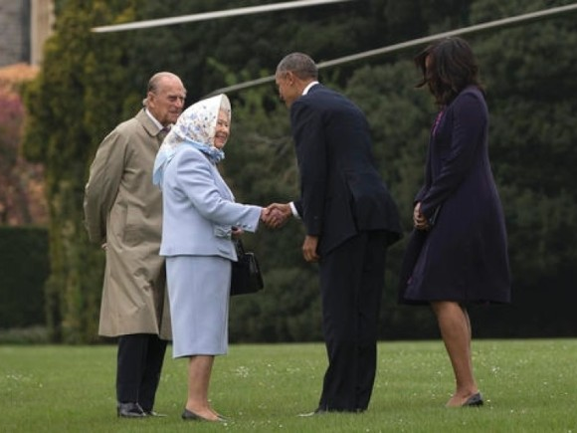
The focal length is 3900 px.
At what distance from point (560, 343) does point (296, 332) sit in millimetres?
23251

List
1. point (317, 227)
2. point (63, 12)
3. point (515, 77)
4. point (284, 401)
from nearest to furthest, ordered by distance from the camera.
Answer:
1. point (317, 227)
2. point (284, 401)
3. point (515, 77)
4. point (63, 12)

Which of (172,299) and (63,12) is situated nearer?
(172,299)

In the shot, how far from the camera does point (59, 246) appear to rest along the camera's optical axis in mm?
67185

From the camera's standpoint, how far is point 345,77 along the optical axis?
200 ft

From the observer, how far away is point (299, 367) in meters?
28.8

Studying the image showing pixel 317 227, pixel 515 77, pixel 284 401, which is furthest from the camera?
pixel 515 77

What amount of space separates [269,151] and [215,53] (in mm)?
3574

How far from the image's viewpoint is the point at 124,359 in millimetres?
20156

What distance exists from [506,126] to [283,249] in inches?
220

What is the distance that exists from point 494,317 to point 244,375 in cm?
3252

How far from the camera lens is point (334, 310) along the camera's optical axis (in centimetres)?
1884

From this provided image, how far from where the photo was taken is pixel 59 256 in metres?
67.4

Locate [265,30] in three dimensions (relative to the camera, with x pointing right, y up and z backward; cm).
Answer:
(-37, 294, -6169)

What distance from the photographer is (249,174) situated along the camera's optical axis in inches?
2306

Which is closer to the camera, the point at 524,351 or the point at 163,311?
the point at 163,311

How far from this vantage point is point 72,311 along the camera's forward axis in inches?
2613

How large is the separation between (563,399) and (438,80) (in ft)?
7.21

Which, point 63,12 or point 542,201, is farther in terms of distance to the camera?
point 63,12

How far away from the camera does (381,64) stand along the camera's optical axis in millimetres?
58594

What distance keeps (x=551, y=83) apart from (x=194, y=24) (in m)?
9.16

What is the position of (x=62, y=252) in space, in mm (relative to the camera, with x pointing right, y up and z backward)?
(-3895, -616, -67061)

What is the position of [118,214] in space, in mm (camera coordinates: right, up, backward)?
(-889, 10, -20421)
